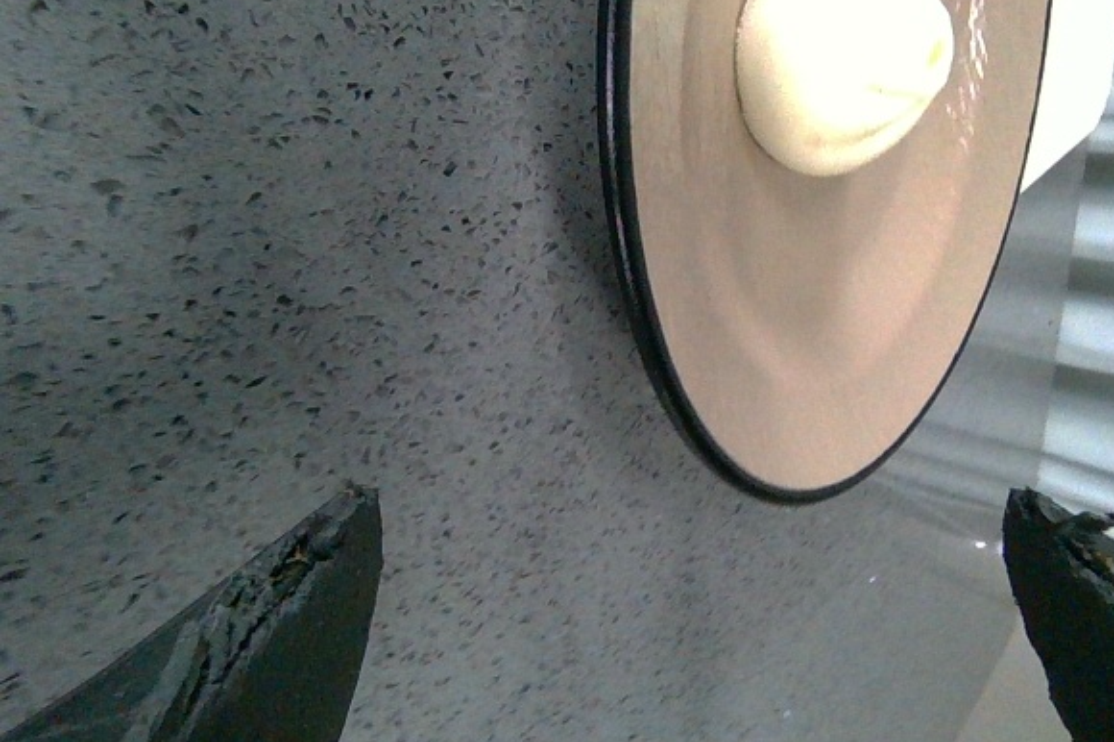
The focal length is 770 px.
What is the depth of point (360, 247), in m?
0.143
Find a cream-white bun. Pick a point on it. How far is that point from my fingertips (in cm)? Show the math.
Where the fingertips would meet: at (675, 512), depth ≈ 10.0 cm
Cream-white bun: at (846, 41), depth ≈ 16.0 cm
Ahead = object depth − fingertip depth = 16.0 − 10.0 = 6.0 cm
Right of the fingertips ≈ 4.1 cm
Down from the fingertips ≈ -8.5 cm
Straight-line distance = √(ahead² + right² + down²) = √(6.0² + 4.1² + (-8.5)²) = 11.2 cm
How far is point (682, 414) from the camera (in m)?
0.149
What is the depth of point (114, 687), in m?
0.064
